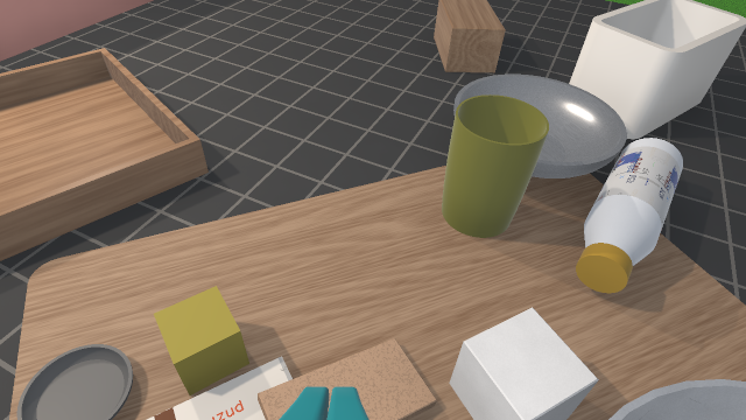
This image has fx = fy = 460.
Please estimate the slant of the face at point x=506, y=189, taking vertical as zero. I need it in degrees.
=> roughly 2 degrees
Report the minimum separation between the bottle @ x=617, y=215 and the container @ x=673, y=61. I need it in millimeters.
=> roughly 68 millimetres
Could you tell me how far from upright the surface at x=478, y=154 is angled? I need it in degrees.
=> roughly 0 degrees
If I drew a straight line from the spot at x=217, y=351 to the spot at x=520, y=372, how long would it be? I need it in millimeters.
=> roughly 149 millimetres
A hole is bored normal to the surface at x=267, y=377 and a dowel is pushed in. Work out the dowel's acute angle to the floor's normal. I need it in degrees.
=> roughly 0 degrees
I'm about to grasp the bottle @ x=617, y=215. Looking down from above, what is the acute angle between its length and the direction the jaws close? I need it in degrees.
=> roughly 55 degrees
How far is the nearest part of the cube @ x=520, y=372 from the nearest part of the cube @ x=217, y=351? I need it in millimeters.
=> roughly 112 millimetres
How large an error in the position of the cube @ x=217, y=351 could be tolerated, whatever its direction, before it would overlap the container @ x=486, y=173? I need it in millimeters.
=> roughly 167 millimetres
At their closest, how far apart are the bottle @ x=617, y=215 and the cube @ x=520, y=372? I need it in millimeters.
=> roughly 69 millimetres
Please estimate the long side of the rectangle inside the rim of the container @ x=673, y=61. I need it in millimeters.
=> roughly 136 millimetres
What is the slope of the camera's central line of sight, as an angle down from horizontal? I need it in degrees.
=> roughly 43 degrees
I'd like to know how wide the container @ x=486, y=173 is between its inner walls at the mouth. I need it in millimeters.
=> roughly 57 millimetres
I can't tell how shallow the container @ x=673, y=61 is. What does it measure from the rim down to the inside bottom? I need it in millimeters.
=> roughly 79 millimetres
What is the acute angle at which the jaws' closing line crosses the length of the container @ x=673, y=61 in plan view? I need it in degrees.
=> roughly 37 degrees
